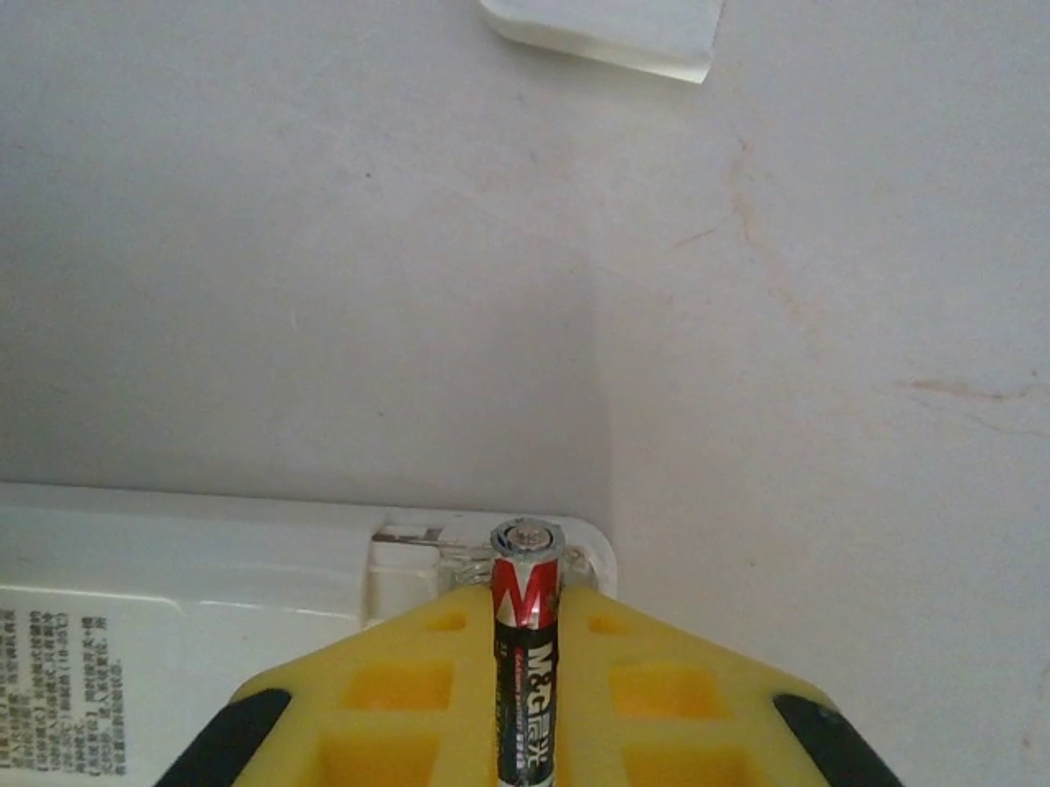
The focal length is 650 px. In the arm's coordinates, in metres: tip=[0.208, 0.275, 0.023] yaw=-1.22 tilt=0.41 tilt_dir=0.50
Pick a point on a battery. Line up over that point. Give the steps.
Battery: at (530, 545)
Spot straight below the gripper: (531, 623)
Error right in the picture ≈ 0.000 m
Error up in the picture ≈ 0.015 m
Picture right, in the arm's axes = (cos(yaw), sin(yaw)) = (cos(-1.22), sin(-1.22)) = (0.344, -0.939)
Picture up, in the arm's axes = (-sin(yaw), cos(yaw)) = (0.939, 0.344)
Move = error right × picture right + error up × picture up = 0.000 × (0.344, -0.939) + 0.015 × (0.939, 0.344) = (0.014, 0.005) m
Target = tip + move = (0.208, 0.275) + (0.014, 0.005) = (0.222, 0.280) m
Distance to move = √(0.014² + 0.005²) = 0.015 m
Lined up to begin with (within 0.02 m)? 0.015 < 0.02, so yes
